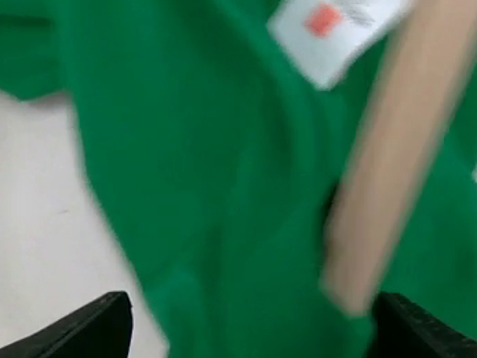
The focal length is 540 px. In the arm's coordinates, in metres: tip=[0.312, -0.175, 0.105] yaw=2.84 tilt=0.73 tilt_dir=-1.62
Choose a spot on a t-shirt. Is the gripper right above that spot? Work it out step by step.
T-shirt: at (134, 10)
Where the gripper would land: (304, 242)
Gap right in the picture ≈ -0.051 m
Gap up in the picture ≈ 0.089 m
Picture right, in the arm's axes = (cos(yaw), sin(yaw)) = (cos(2.84), sin(2.84)) = (-0.955, 0.297)
Picture up, in the arm's axes = (-sin(yaw), cos(yaw)) = (-0.297, -0.955)
Move = gap right × picture right + gap up × picture up = -0.051 × (-0.955, 0.297) + 0.089 × (-0.297, -0.955) = (0.022, -0.100) m
Target = tip + move = (0.312, -0.175) + (0.022, -0.100) = (0.334, -0.275) m
Length of the move = √(0.022² + (-0.100)²) = 0.102 m
Lined up (within 0.02 m)? 0.102 ≥ 0.02, so no
